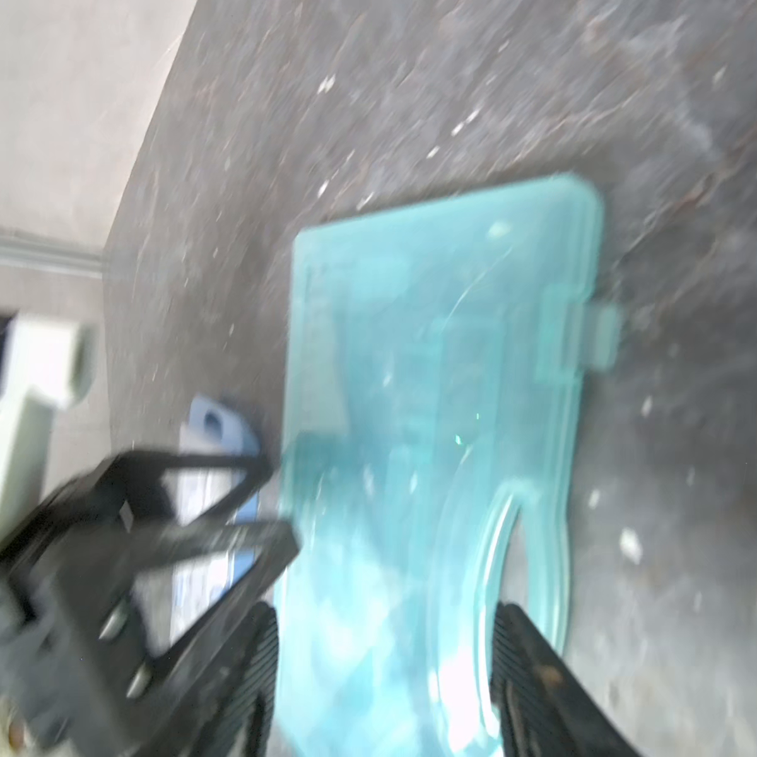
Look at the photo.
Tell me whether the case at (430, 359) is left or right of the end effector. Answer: right
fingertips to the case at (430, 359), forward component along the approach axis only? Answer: 4.0 inches
